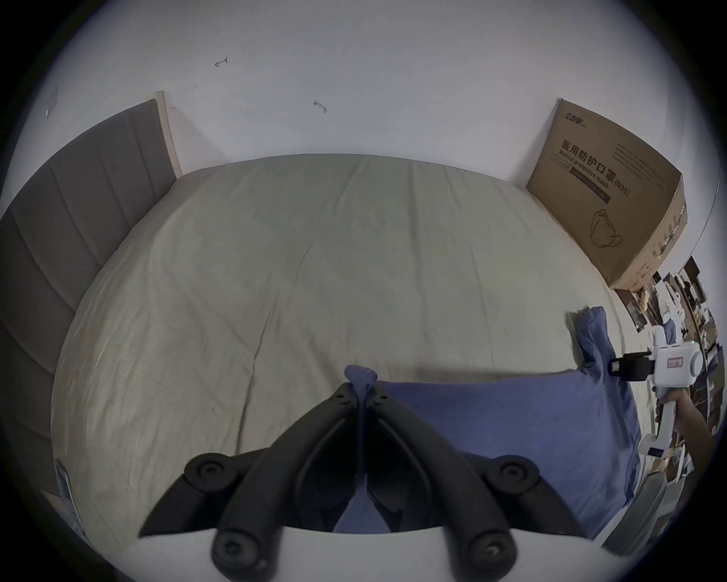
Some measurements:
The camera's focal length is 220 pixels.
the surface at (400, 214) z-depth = 398 mm.
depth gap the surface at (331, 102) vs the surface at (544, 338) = 256 mm.
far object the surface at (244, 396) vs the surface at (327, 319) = The surface at (327, 319).
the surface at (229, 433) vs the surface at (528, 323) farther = The surface at (528, 323).
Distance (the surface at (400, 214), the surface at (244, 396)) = 388 mm.
